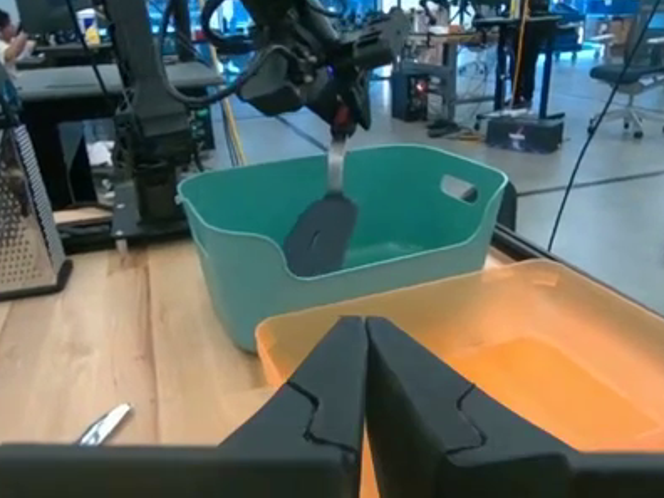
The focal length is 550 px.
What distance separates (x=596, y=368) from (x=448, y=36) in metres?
4.75

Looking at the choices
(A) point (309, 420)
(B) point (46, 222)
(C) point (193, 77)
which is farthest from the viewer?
(C) point (193, 77)

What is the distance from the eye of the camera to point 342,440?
6.1cm

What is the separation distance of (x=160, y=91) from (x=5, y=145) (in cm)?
17.8

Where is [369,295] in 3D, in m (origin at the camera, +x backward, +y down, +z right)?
(-0.405, 0.035, 0.028)

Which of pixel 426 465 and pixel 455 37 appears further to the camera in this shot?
pixel 455 37

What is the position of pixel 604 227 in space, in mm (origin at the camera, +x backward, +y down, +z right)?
(-2799, -112, 1390)

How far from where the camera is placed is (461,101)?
4.82 m

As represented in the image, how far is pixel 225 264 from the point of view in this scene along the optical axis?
1.309 ft

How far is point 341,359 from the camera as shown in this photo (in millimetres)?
83

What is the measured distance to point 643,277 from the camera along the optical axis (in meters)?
2.31

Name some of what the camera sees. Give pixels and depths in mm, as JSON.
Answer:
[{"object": "black slotted spatula", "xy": [321, 232], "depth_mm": 502}]

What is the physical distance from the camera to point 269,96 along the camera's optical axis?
0.45 m

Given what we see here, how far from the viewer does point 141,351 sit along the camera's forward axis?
468 millimetres

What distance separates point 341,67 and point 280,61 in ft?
0.18

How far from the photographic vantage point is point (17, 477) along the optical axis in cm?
3.4

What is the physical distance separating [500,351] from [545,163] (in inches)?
146.28

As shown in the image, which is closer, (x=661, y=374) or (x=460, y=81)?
(x=661, y=374)
